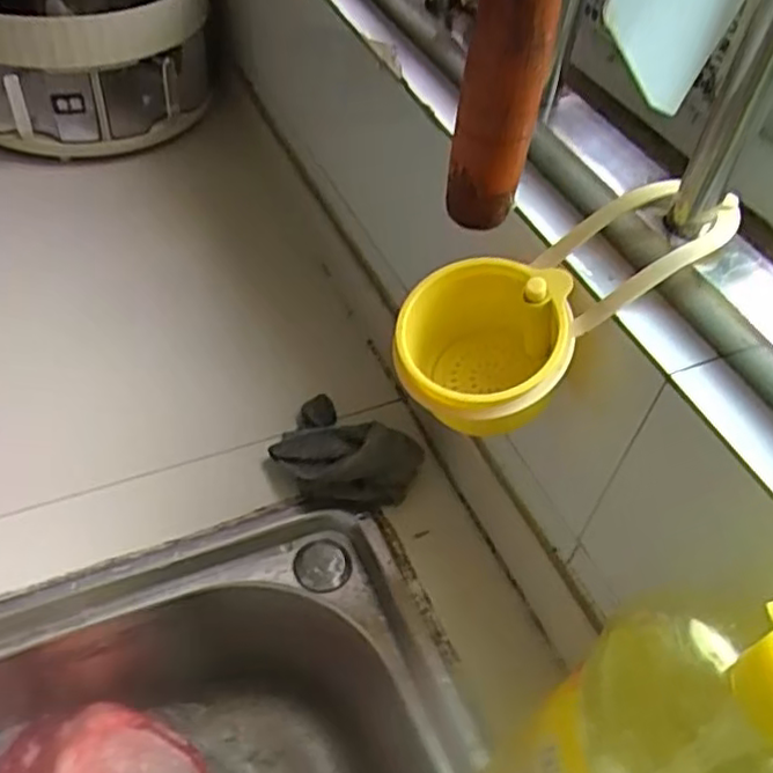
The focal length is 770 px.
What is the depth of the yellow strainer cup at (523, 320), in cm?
39.5
